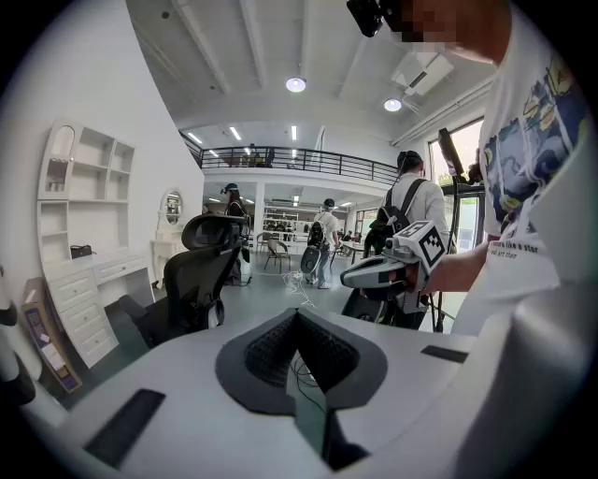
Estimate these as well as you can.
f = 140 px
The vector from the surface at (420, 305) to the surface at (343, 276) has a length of 17 centimetres.
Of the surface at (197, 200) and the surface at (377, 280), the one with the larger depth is the surface at (197, 200).
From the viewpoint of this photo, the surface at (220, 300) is 84 centimetres away.
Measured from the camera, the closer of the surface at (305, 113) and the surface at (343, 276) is the surface at (343, 276).
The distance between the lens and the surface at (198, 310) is 62 centimetres.
